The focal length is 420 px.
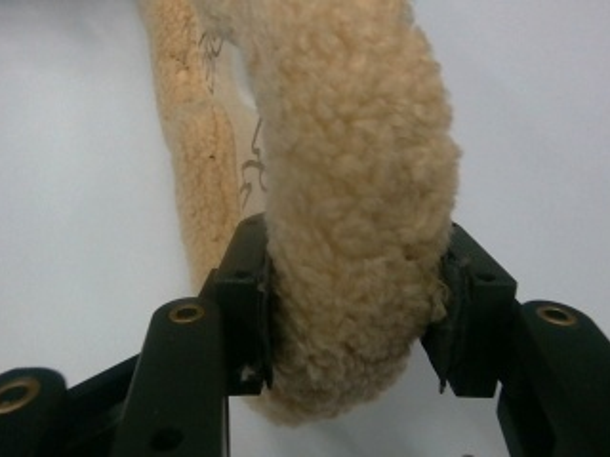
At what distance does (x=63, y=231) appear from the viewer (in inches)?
6.97

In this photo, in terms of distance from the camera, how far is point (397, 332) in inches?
3.32

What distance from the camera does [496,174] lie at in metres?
0.209

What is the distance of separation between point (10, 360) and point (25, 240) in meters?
0.050

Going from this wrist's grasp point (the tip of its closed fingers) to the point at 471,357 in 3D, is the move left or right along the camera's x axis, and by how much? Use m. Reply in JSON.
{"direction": "right", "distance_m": 0.023}

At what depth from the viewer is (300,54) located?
76 millimetres

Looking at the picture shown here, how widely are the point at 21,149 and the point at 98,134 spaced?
34 millimetres

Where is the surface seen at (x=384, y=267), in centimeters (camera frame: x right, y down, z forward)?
(1.5, 0.8, 8.0)

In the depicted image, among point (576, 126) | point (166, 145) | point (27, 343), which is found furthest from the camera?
point (576, 126)

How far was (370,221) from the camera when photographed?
0.078m

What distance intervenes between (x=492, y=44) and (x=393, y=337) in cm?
23.9

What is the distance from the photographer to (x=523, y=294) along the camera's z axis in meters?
0.181

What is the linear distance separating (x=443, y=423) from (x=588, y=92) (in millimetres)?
211

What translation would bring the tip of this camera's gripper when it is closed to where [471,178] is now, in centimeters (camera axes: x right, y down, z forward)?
(7.5, -3.2, 9.5)

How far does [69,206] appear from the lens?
182 millimetres

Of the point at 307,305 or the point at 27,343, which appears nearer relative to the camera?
the point at 307,305

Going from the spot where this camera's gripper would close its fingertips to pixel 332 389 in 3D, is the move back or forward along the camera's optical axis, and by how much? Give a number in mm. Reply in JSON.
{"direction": "back", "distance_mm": 26}

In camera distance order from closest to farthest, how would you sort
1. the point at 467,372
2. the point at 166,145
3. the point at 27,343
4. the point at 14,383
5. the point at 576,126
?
the point at 14,383 → the point at 467,372 → the point at 27,343 → the point at 166,145 → the point at 576,126

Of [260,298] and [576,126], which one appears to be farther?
[576,126]

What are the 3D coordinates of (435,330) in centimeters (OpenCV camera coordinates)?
(2.7, 2.1, 8.7)

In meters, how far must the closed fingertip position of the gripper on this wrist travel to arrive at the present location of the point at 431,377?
0.082

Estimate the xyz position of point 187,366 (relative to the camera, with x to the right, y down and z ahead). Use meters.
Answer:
(-0.017, 0.020, 0.061)

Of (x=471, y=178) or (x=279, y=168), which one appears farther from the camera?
(x=471, y=178)

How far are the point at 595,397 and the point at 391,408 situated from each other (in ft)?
0.361

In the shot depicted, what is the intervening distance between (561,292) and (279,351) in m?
0.152

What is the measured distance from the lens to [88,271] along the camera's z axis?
0.557 feet

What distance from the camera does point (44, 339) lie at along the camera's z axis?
0.157 meters
